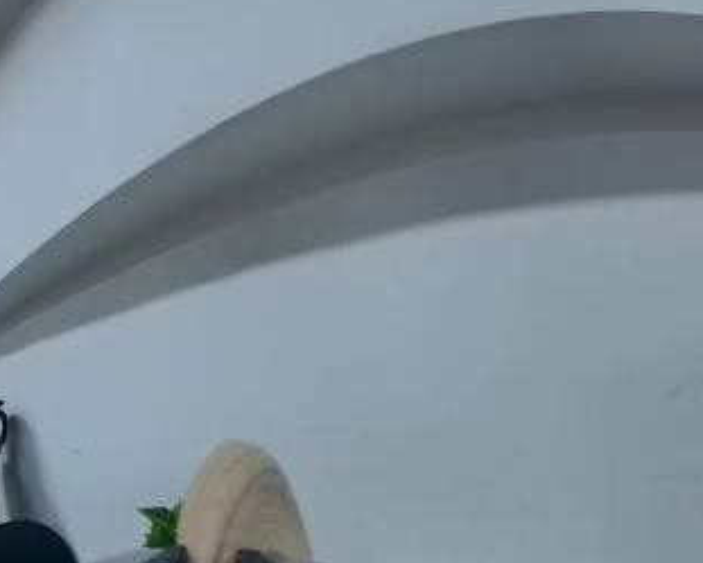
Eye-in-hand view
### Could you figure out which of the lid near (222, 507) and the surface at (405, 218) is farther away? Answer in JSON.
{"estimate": "surface at (405, 218)"}

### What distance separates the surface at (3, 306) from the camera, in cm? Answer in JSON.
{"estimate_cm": 76.8}

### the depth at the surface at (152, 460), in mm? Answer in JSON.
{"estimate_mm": 553}

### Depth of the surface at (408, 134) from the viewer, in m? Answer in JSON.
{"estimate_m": 0.565}

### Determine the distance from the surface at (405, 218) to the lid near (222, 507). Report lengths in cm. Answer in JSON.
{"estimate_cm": 48.9}

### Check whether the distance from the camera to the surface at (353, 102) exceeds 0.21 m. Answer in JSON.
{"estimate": true}

